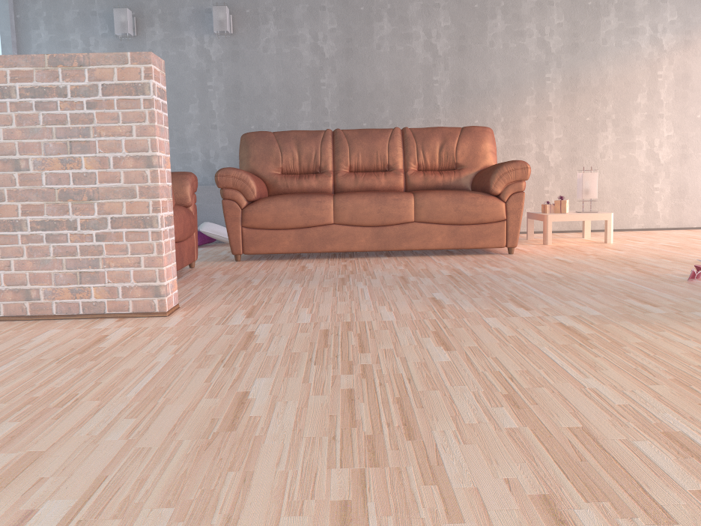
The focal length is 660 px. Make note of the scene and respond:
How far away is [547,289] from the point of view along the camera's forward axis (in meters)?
3.16

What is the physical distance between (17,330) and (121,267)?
0.45 metres

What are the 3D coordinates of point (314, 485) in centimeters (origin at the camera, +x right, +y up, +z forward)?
(-6, -39, 117)

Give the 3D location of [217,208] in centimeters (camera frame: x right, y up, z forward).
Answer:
(-123, 50, 614)

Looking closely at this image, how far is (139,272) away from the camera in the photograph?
271cm

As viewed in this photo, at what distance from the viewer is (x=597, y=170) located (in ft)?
20.7

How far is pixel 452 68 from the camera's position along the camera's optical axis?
6.19m

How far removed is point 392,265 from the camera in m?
4.21

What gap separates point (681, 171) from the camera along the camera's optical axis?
6.33 meters

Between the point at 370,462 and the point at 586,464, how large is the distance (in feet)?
1.31

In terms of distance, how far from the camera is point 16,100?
2617 millimetres

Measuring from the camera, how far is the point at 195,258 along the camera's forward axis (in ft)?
14.1

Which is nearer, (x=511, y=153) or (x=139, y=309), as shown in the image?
(x=139, y=309)

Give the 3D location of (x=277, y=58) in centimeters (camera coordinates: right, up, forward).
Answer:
(-68, 189, 616)

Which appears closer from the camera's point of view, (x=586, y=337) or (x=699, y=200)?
(x=586, y=337)

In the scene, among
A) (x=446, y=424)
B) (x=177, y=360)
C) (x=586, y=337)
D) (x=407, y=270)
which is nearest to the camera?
(x=446, y=424)

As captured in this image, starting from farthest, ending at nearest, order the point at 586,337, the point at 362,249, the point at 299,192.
1. the point at 299,192
2. the point at 362,249
3. the point at 586,337

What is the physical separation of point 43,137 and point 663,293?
2.72m

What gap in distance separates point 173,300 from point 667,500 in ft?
7.16

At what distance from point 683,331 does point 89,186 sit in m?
2.28

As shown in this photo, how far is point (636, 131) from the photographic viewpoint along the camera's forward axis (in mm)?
6282

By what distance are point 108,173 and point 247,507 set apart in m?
1.91

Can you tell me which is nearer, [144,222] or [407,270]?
[144,222]
